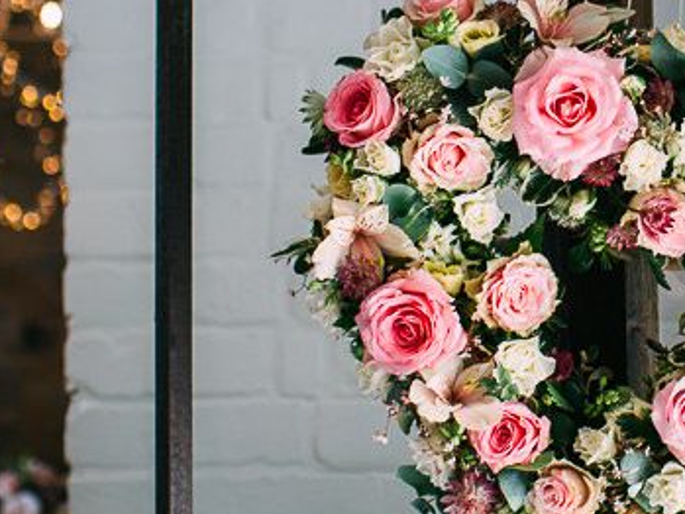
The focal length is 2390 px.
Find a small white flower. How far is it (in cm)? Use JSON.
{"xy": [358, 228], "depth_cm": 136.0}
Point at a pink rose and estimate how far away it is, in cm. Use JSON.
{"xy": [572, 110], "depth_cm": 132.3}
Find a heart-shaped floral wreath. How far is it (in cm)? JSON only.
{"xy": [654, 201], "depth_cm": 134.8}
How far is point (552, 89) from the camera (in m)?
1.325
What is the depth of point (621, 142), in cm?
133.6
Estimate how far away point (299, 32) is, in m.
2.183
